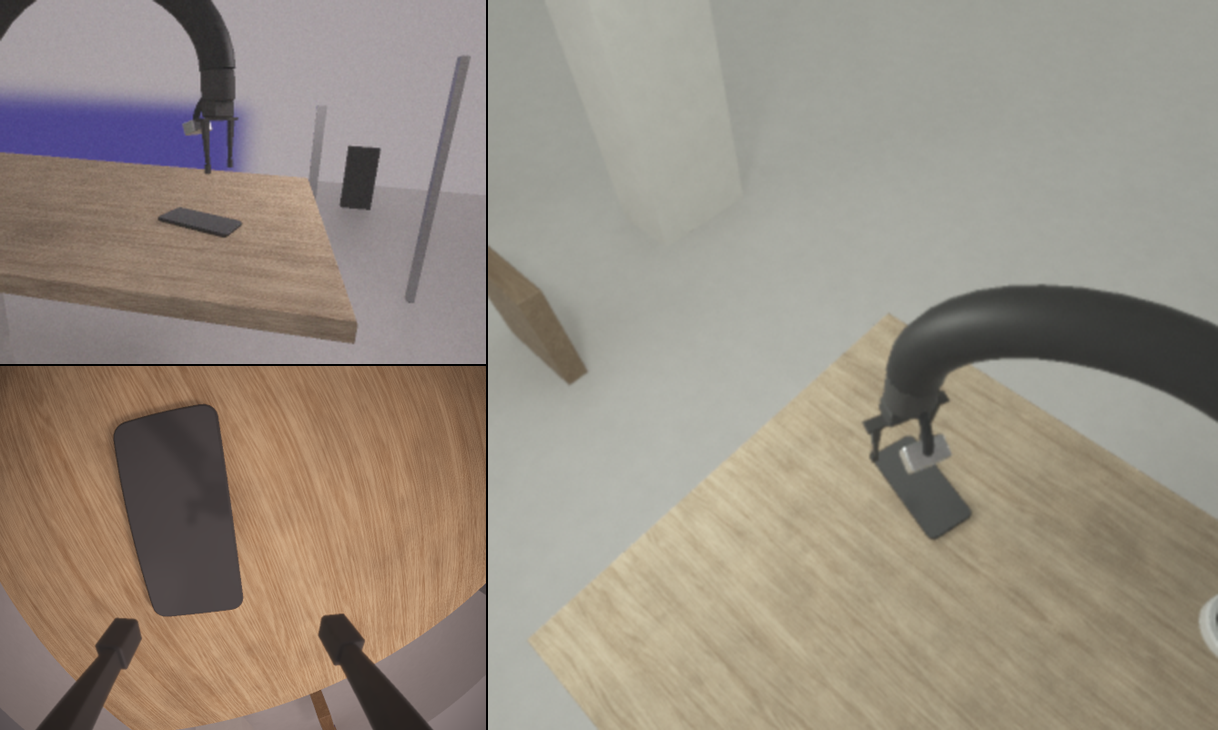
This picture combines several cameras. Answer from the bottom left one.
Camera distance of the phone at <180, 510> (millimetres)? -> 158 millimetres.
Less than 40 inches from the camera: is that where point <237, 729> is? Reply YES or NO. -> NO.
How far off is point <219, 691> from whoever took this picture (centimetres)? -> 22.9 centimetres.
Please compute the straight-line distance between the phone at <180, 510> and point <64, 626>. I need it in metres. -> 0.182 metres.
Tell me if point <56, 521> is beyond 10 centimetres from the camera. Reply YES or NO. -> YES.
